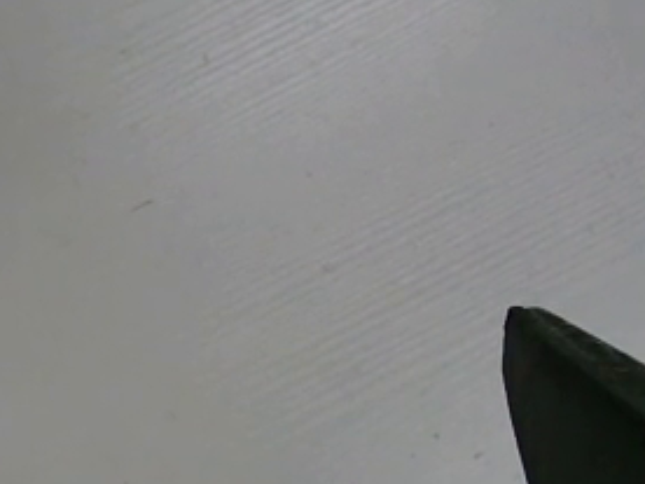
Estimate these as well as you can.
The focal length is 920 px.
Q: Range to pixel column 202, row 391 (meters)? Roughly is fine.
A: 0.38 meters
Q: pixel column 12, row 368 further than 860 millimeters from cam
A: no
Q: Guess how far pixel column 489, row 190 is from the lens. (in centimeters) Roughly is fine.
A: 41 centimeters
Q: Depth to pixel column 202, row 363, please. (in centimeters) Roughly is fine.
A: 38 centimeters
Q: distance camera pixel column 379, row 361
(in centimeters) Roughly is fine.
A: 39 centimeters
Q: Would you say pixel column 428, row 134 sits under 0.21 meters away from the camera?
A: no
